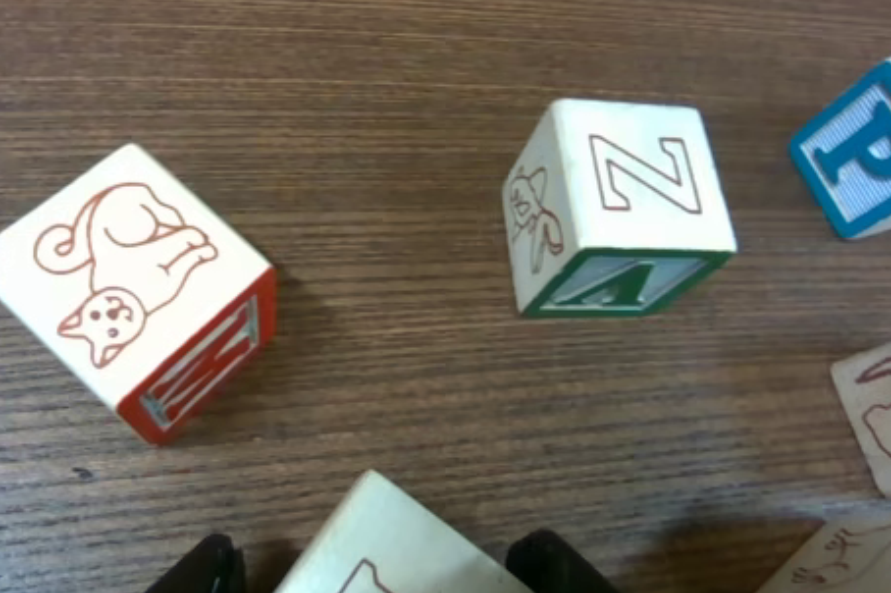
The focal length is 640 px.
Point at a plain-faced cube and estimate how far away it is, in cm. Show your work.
Position in the image: (615, 209)
Edges: (505, 208), (725, 208)
Apparent size = 725 - 505 = 220 px
Actual size ~ 4.1 cm
Depth = focal length * actual size / apparent size = 640 * 4.1 / 220 = 11.9 cm
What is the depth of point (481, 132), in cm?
14.9
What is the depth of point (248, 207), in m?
0.133
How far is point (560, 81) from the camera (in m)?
0.158
